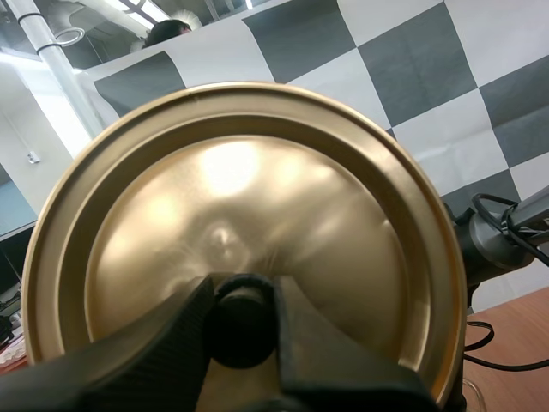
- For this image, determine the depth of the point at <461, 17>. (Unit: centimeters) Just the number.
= 55.1
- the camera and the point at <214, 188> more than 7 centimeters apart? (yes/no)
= Yes
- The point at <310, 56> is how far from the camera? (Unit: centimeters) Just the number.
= 60.9
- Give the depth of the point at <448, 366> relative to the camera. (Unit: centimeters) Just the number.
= 13.4
